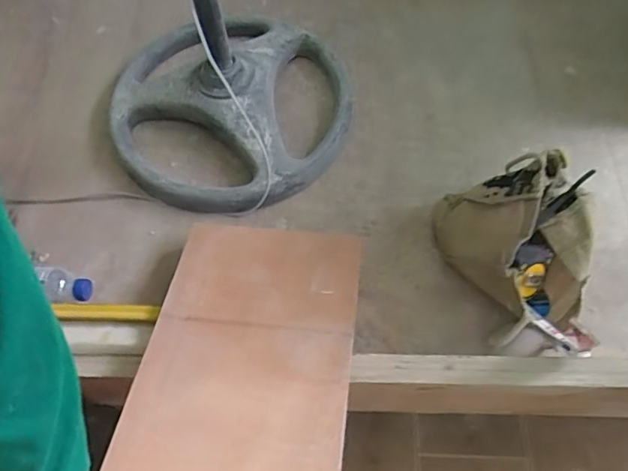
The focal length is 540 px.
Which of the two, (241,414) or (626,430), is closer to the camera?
(241,414)

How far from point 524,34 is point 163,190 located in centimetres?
85.6

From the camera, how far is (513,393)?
2.321ft

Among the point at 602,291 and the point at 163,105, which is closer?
the point at 602,291

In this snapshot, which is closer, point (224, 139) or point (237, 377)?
point (237, 377)

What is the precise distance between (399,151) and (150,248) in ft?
1.40

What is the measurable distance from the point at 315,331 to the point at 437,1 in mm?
772

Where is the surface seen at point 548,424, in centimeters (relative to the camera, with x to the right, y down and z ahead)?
(42.9, 34.5, 98.3)

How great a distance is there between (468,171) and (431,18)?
44.8 centimetres

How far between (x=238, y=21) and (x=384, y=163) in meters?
0.40

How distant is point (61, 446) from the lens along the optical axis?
37.1 cm

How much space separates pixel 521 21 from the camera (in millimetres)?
1130

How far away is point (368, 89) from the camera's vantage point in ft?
3.14

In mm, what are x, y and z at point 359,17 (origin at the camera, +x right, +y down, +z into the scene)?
(88, -420, 1038)

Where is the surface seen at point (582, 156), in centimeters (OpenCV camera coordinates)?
(41.8, -12.3, 83.7)

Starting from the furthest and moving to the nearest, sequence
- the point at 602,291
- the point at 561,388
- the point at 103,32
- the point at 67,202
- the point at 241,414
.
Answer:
the point at 103,32 → the point at 67,202 → the point at 602,291 → the point at 561,388 → the point at 241,414

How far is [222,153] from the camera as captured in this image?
877mm

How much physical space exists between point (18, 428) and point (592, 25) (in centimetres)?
117.6

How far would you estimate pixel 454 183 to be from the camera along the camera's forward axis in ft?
2.77

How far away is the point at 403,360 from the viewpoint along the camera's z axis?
676 mm

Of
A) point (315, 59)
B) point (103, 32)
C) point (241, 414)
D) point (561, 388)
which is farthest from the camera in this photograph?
point (103, 32)

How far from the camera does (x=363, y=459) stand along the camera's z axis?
3.238ft

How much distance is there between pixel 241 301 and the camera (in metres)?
0.69
